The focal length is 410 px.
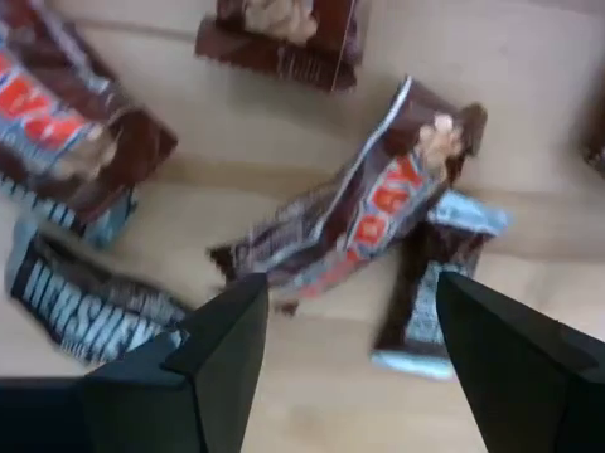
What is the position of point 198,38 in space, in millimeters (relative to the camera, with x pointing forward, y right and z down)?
(107, -27, -49)

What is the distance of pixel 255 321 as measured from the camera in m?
0.091

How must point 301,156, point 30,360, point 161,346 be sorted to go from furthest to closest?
point 30,360
point 301,156
point 161,346

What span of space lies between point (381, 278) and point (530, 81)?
0.080 m

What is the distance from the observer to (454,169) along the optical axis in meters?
0.110

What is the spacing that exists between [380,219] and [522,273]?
70 millimetres

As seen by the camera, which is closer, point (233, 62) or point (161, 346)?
point (161, 346)

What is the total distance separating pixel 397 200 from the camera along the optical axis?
10.9 cm

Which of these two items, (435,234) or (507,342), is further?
(435,234)

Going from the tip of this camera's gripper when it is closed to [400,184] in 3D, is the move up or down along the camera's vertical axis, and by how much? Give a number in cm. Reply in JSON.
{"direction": "up", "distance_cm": 2.9}

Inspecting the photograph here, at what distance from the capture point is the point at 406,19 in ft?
0.378

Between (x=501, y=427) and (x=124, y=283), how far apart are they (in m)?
0.118

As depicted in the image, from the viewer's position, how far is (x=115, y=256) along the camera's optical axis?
14.3 centimetres

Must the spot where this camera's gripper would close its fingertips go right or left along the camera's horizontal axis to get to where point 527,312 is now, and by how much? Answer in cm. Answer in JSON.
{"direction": "right", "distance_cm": 2.7}

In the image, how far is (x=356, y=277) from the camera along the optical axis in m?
0.146

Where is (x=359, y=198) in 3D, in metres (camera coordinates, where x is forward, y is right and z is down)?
(0.107, 0.015, -0.008)

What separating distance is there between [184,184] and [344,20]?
70 millimetres

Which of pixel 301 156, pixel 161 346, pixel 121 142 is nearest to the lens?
pixel 161 346

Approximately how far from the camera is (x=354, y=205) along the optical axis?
0.354 feet

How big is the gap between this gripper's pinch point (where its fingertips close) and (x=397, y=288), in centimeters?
4.3

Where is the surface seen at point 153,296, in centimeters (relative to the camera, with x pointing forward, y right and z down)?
(14.1, -5.0, 2.4)

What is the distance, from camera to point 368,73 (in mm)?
121

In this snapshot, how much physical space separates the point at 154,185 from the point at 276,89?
50 mm

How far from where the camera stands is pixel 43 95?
102mm

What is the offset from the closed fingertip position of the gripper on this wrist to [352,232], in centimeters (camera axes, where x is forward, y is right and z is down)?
(0.1, -0.3, -1.6)

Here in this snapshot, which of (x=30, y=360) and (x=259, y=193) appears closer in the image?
(x=259, y=193)

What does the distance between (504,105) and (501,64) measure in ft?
0.040
